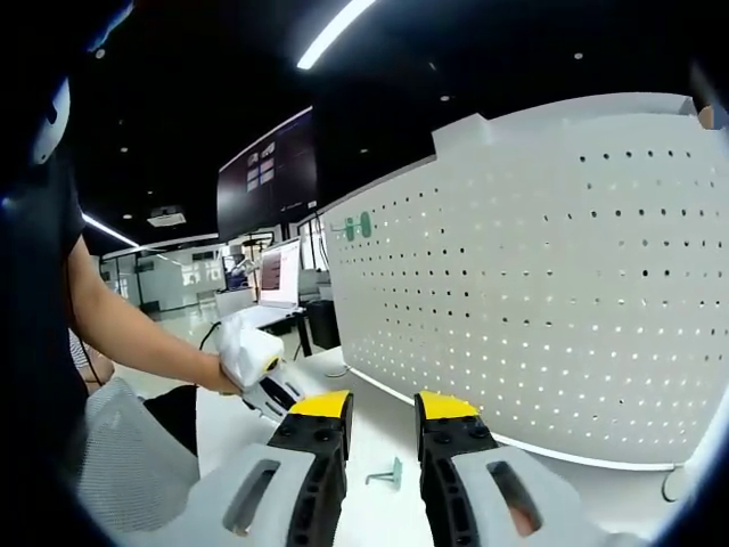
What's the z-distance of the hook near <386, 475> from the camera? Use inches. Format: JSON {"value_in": 8.8}
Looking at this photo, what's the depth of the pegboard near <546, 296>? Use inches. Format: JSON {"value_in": 7.6}
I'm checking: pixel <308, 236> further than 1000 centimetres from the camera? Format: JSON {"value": false}
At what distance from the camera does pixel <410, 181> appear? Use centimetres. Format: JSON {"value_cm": 30.7}
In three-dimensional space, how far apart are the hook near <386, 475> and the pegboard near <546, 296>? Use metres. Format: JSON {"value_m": 0.273}
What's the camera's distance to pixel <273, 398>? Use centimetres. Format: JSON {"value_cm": 26.9}
